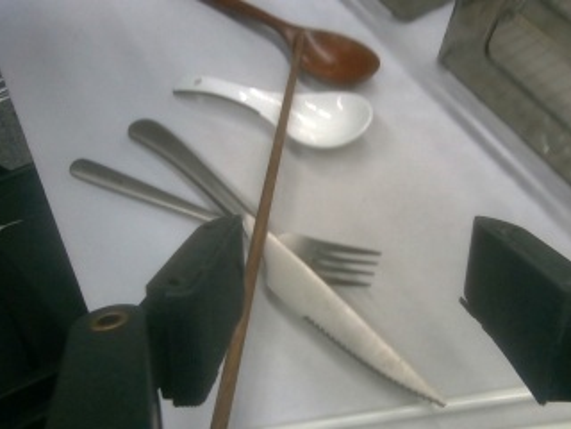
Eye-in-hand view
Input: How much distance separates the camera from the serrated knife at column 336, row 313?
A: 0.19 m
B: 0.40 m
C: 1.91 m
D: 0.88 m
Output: A
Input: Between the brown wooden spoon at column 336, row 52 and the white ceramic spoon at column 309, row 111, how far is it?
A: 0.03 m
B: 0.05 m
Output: B
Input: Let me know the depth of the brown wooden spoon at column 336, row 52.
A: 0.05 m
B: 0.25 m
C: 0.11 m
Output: B
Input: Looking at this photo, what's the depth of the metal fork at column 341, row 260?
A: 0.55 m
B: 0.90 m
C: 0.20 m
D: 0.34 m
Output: C
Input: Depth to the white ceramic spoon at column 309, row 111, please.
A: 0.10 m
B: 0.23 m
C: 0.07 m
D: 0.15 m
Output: B
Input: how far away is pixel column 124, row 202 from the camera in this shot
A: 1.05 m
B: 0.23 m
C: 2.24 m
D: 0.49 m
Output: B
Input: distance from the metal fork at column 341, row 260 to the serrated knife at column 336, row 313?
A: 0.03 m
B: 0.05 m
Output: A
